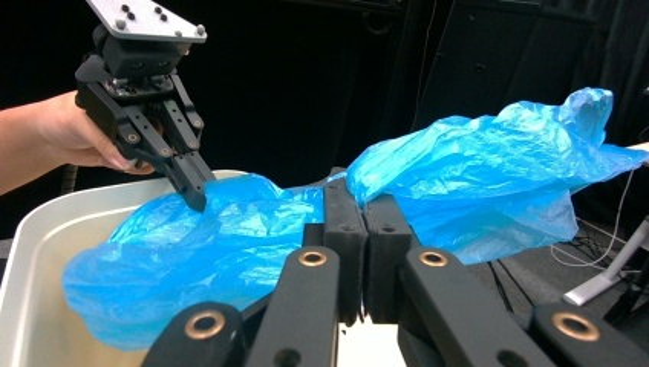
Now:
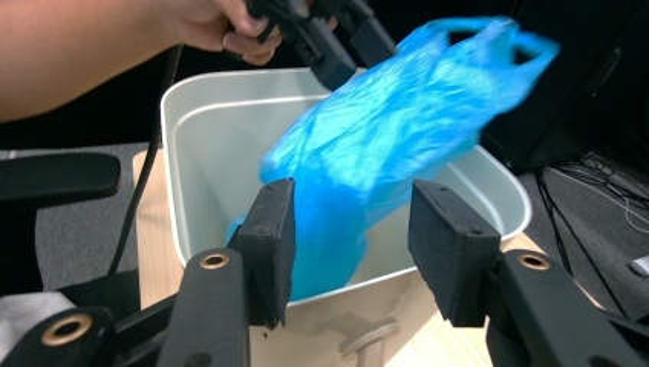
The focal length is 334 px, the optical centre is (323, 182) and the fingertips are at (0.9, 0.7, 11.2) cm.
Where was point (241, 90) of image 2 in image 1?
[111, 201]
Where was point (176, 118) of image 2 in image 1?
[43, 233]
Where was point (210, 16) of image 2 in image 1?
[87, 145]
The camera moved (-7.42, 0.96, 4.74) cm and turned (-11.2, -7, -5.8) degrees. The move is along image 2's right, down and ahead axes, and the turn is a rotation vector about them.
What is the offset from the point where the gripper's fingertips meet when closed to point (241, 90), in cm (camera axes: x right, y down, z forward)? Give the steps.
In image 1: (111, 201)
Lens distortion: small
Corrected for the turn = (111, 201) rotated by (11.2, 7, 5.8) degrees = (164, 118)
Disparity in x = 164 - 241 = -77 px
Pixels from centre = 164 - 323 = -159 px
Depth = (focal length * move right - pixels from centre * move ahead) / disparity = (334 * (-7.42) - (-159) * 4.74) / (-77) = (-2478.28 - (-753.66)) / (-77) = -1724.62 / (-77) = 22.4 cm
Right of the camera = (x - centre x) * depth / focal length = (241 - 323) * 22.4 / 334 = -5.5 cm
Down from the camera = (y - centre y) * depth / focal length = (90 - 182) * 22.4 / 334 = -6.2 cm
Offset = (right, down, depth) - fingertips = (-5.5, -6.2, 22.4) - (0.9, 0.7, 11.2) = (-6.4, -6.9, 11.2) cm
Between the fingers? no
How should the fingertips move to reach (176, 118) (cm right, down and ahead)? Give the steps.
In image 1: (43, 233)
Lens distortion: small
Corrected for the turn = (43, 233) rotated by (11.2, 7, 5.8) degrees = (107, 142)
Disparity in x = 107 - 176 = -69 px
Pixels from centre = 107 - 323 = -216 px
Depth = (focal length * move right - pixels from centre * move ahead) / disparity = (334 * (-7.42) - (-216) * 4.74) / (-69) = (-2478.28 - (-1023.84)) / (-69) = -1454.44 / (-69) = 21.1 cm
Right of the camera = (x - centre x) * depth / focal length = (176 - 323) * 21.1 / 334 = -9.3 cm
Down from the camera = (y - centre y) * depth / focal length = (118 - 182) * 21.1 / 334 = -4.0 cm
Offset = (right, down, depth) - fingertips = (-9.3, -4.0, 21.1) - (0.9, 0.7, 11.2) = (-10.2, -4.7, 9.9) cm
Between the fingers? no
